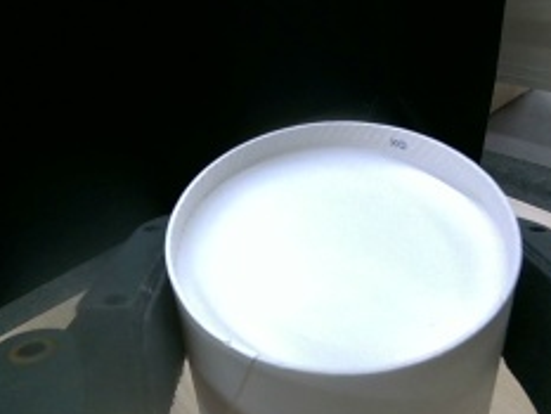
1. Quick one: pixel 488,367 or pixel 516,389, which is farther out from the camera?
pixel 516,389
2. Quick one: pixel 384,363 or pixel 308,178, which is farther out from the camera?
pixel 308,178
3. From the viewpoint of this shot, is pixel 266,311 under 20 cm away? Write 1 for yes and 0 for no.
1
